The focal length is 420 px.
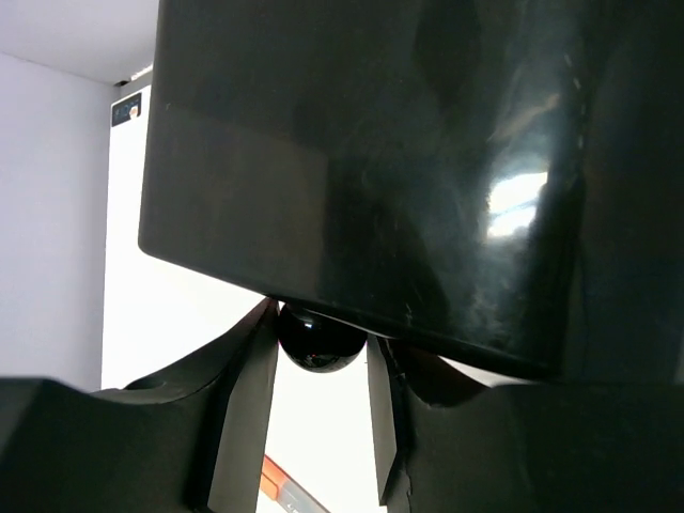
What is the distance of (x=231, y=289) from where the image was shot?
43.9 centimetres

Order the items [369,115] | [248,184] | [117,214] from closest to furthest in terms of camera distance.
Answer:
[369,115]
[248,184]
[117,214]

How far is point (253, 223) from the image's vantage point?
0.115m

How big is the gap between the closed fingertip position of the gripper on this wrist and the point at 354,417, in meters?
0.207

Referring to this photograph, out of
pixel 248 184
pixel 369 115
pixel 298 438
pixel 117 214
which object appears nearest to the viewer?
pixel 369 115

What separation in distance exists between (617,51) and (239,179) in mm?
91

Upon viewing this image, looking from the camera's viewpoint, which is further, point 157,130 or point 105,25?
point 105,25

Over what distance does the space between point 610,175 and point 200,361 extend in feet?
0.275

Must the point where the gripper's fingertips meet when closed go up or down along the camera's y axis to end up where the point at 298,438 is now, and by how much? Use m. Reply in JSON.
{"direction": "down", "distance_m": 0.139}

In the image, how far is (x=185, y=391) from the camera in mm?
70

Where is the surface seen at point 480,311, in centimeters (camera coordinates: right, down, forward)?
(2.4, 0.8, 7.2)

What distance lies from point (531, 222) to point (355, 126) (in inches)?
1.69

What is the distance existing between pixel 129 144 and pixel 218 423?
65.0cm

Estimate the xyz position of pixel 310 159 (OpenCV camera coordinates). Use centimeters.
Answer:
(-0.8, -2.4, 10.0)

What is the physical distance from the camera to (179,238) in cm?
14.4

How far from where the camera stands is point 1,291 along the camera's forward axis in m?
0.614

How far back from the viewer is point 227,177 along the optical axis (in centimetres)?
12.4

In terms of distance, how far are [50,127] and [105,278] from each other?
248mm

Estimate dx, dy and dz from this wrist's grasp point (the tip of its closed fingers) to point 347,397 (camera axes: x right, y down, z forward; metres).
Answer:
(0.011, 0.090, 0.182)

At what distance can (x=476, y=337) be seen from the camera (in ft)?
0.241

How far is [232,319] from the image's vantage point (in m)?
0.437

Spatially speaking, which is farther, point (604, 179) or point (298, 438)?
point (298, 438)

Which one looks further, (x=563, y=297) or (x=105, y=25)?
(x=105, y=25)

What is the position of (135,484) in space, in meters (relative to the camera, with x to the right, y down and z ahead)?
(-0.026, 0.028, 0.052)

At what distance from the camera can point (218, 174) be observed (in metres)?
0.127

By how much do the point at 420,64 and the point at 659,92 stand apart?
1.55 inches

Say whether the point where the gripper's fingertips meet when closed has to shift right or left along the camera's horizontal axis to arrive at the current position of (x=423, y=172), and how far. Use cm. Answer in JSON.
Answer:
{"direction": "right", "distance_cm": 2.2}
